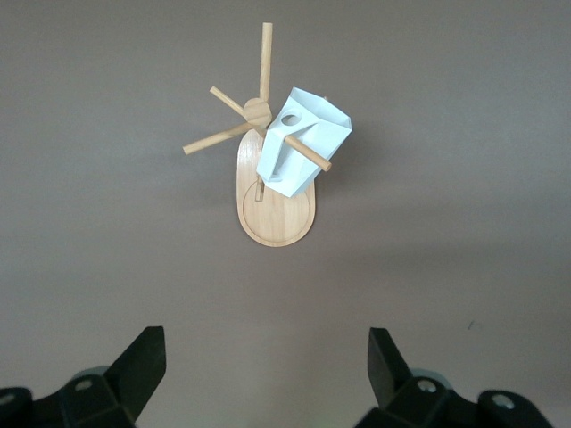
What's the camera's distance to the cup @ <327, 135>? 0.366 m
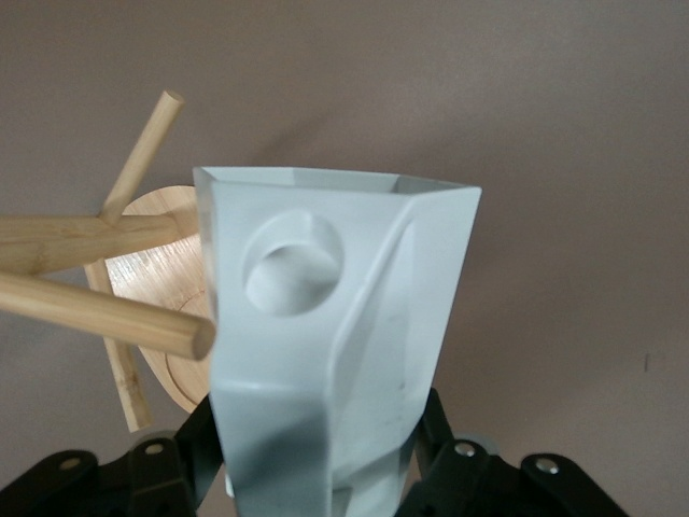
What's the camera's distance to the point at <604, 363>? 0.433 m
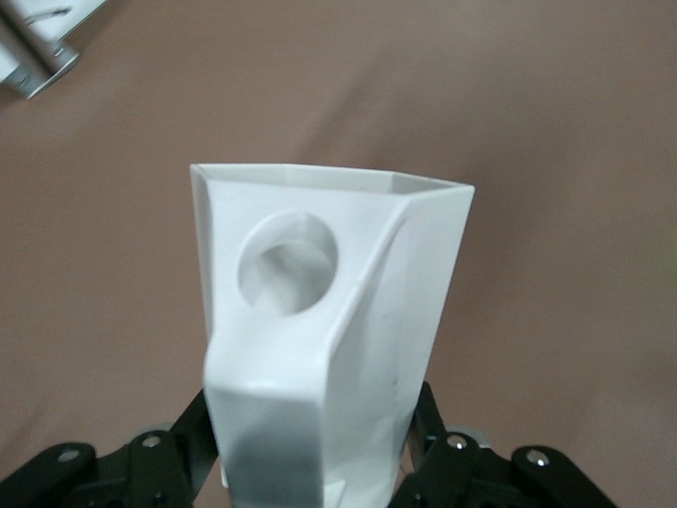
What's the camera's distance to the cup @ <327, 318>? 0.091 m
